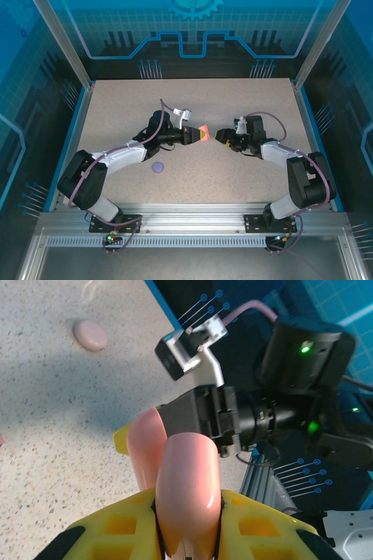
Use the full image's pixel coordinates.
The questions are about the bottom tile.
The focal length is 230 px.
- If you measured straight from pixel (119,375) to the pale pink case near (90,333) with a ruler, what would you get? Measure in inches.
- roughly 2.8 inches
- If I'm looking through this camera, how far away is the pale pink case near (90,333)? Measure in inches.
- roughly 13.0 inches
- In terms of distance to the camera, which is greater: pixel (64,312) or pixel (59,387)?
- pixel (64,312)
- Pixel (69,444) is how far from the camera? Measure in inches.
- roughly 10.1 inches
- If you measured from the camera, how much farther would pixel (330,292) be than pixel (119,375)? Measure in inches.
- roughly 5.1 inches
